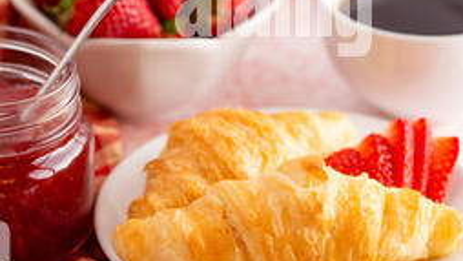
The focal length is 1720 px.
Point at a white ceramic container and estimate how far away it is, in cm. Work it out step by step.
Location: (150, 64)
Edge pixels: (26, 20), (230, 68)
Apparent span = √((230 - 26)² + (68 - 20)²) = 210 px
Physical span ≈ 9.2 cm
Depth = focal length · physical span / apparent span = 1720 · 9.2 / 210 = 75.4 cm
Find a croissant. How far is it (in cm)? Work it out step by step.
Location: (290, 234)
Edge pixels: (115, 245), (462, 223)
Apparent span = √((462 - 115)² + (245 - 223)²) = 348 px
Physical span ≈ 12.8 cm
Depth = focal length · physical span / apparent span = 1720 · 12.8 / 348 = 63.3 cm
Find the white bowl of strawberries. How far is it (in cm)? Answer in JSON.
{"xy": [157, 0], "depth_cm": 75.5}
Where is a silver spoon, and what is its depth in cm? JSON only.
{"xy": [81, 39], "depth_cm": 67.2}
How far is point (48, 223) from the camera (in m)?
0.663
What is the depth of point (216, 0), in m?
0.759
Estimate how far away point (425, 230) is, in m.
0.642
